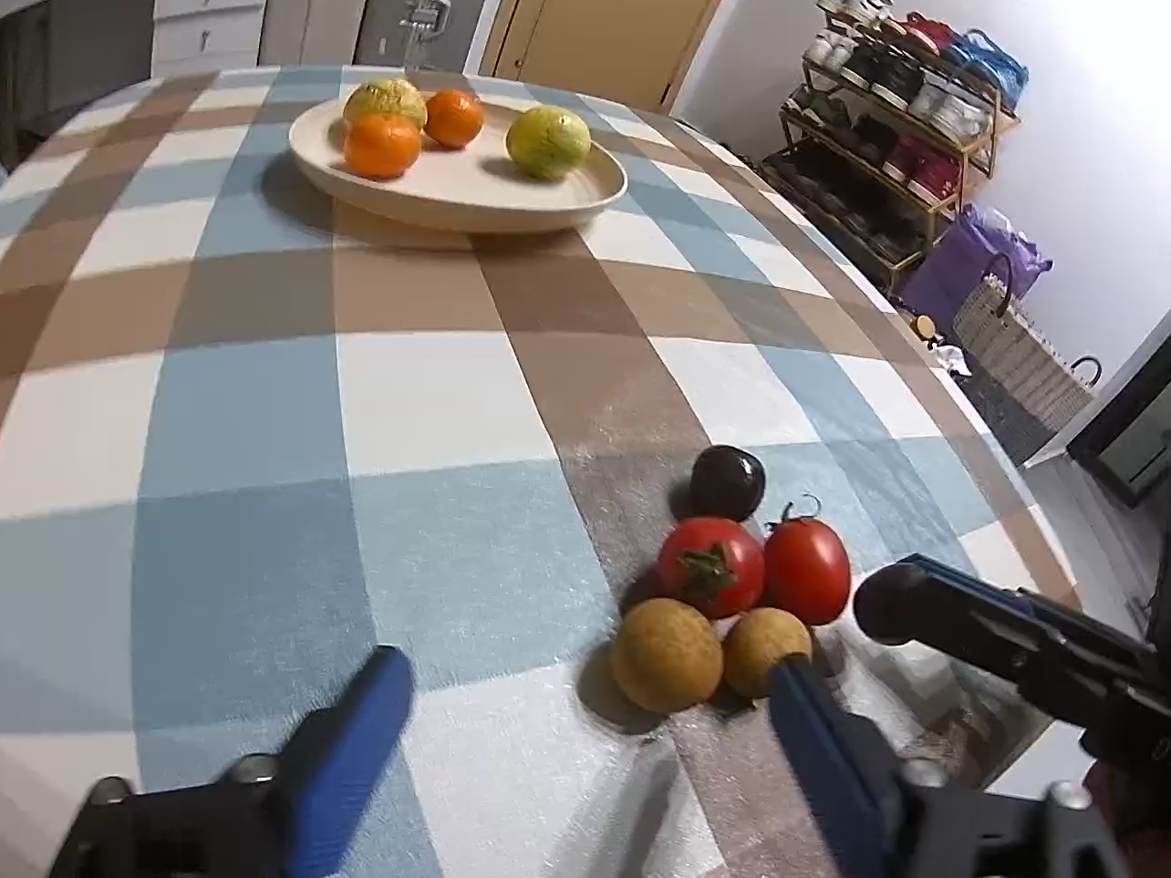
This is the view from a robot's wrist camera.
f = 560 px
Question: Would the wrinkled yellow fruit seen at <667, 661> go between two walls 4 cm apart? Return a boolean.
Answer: True

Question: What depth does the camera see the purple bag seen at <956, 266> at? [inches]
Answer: Around 44.6 in.

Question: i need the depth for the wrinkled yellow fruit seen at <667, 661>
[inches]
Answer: Somewhere near 4.9 in.

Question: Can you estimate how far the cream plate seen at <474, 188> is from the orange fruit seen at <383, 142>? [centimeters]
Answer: Estimated: 6.1 cm.

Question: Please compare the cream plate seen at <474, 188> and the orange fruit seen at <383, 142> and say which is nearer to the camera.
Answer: The orange fruit, I think.

